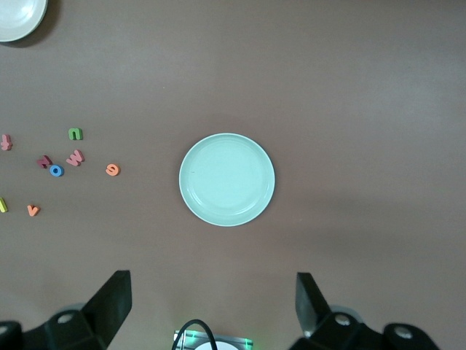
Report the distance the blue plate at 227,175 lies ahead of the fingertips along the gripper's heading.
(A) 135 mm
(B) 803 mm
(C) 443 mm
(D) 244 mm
(C) 443 mm
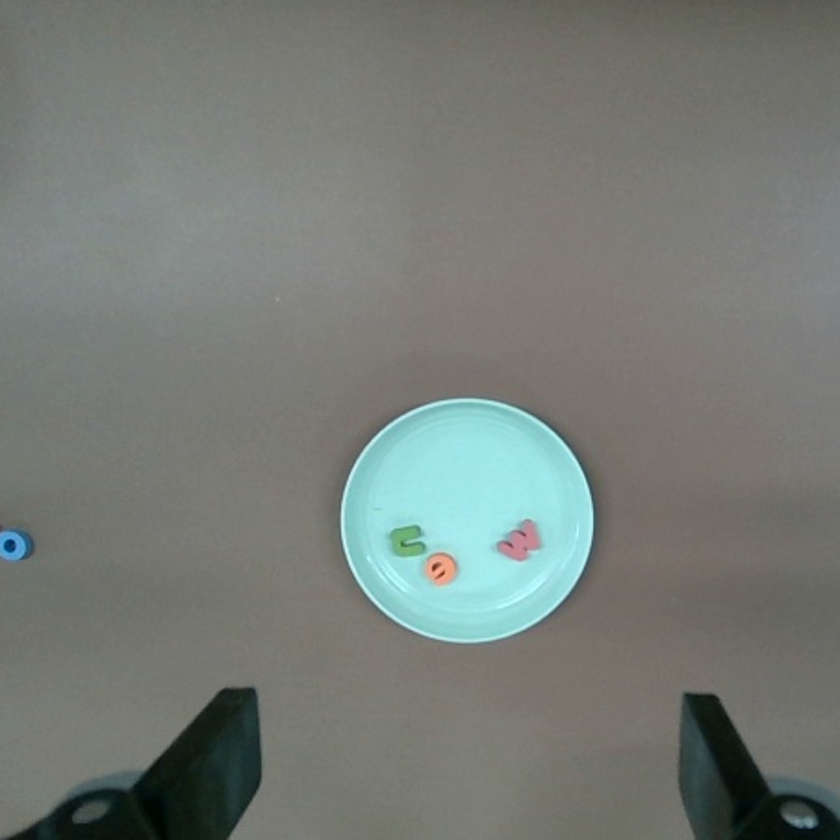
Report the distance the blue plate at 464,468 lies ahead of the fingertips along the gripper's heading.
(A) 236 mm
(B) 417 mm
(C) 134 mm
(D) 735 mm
(B) 417 mm
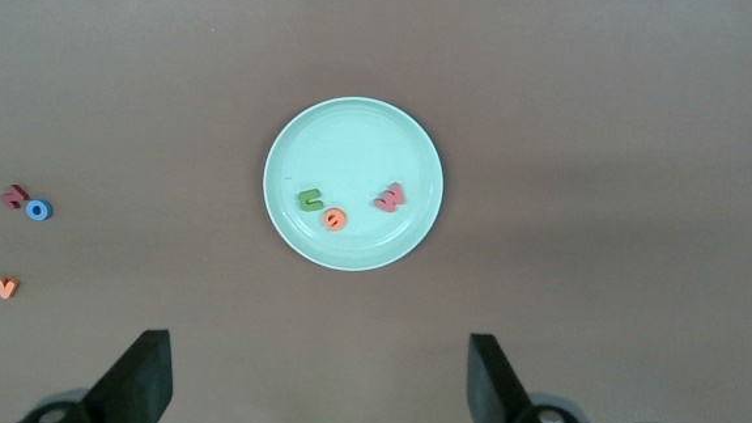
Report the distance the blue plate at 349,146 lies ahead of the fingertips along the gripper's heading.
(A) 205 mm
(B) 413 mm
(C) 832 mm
(B) 413 mm
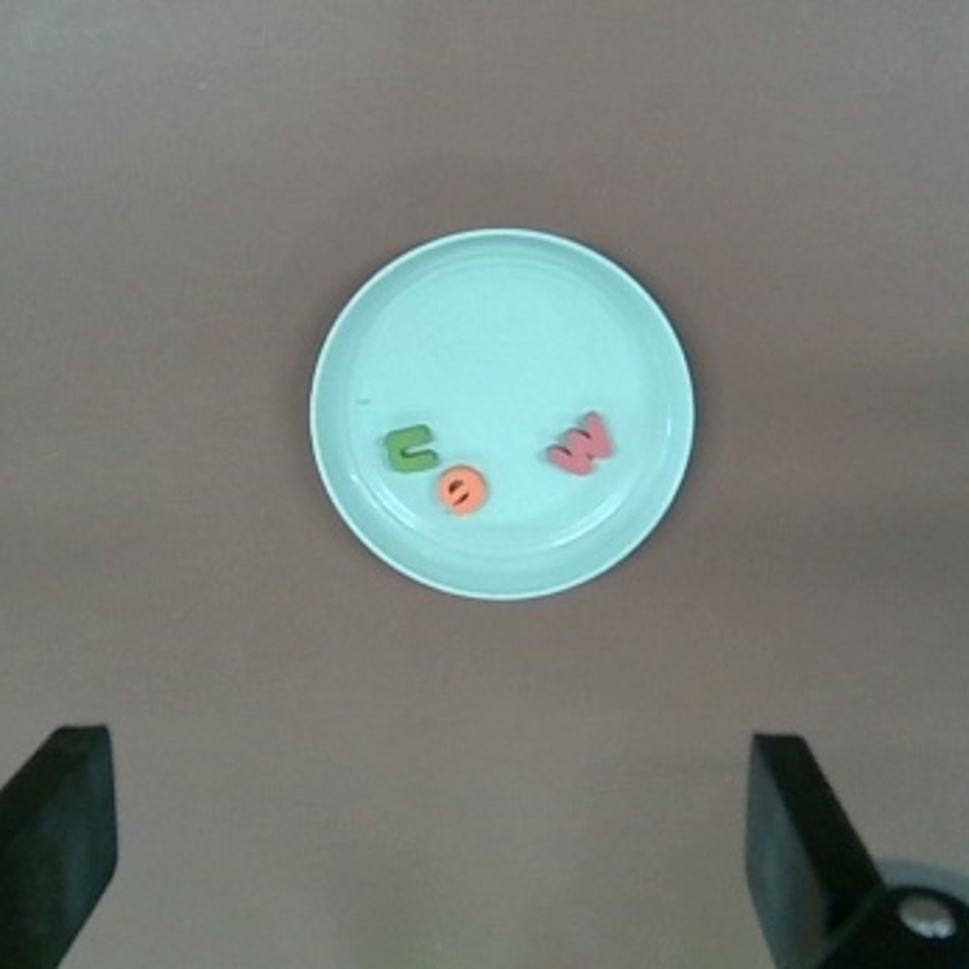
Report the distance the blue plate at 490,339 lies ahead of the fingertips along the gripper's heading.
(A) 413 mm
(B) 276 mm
(A) 413 mm
